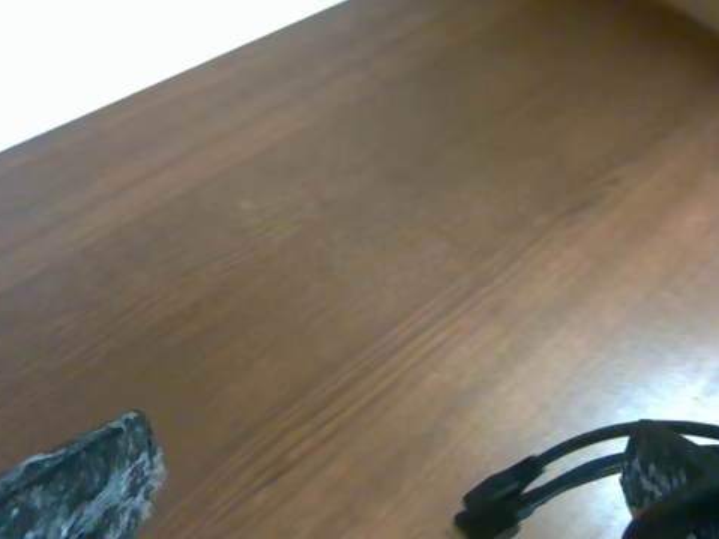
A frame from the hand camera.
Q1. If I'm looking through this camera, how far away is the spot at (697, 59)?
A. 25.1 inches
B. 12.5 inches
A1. A

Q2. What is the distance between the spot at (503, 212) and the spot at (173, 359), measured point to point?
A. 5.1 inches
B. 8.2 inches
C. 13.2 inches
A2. C

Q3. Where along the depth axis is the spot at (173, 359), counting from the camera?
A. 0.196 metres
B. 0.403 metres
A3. B

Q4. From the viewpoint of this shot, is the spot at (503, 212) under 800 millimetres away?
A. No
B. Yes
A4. B

